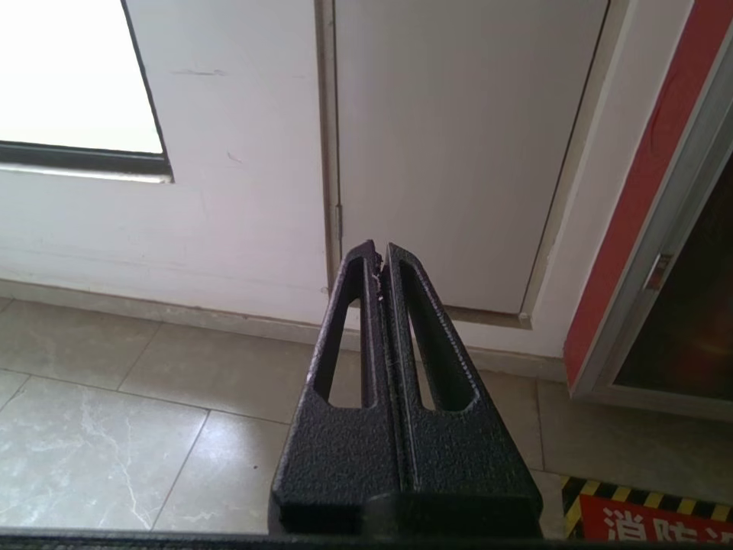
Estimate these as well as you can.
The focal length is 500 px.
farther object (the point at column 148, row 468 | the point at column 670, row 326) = the point at column 148, row 468
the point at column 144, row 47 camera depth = 1.06 m
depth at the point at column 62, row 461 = 1.24 m
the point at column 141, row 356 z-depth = 1.50 m
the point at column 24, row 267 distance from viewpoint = 1.59 m
